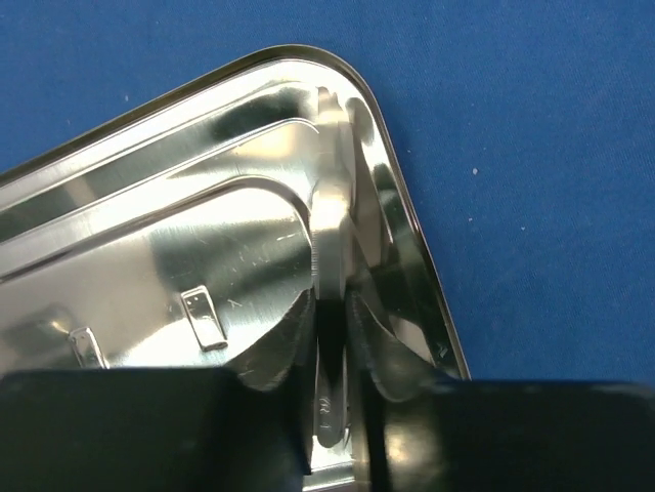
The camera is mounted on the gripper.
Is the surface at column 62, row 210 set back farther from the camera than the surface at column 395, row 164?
Yes.

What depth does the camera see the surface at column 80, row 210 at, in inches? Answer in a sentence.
The distance between the camera and the surface at column 80, row 210 comes out to 6.4 in.

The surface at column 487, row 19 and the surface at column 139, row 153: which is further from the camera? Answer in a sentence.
Ranking the surface at column 487, row 19 and the surface at column 139, row 153 by depth, the farther comes out as the surface at column 139, row 153.

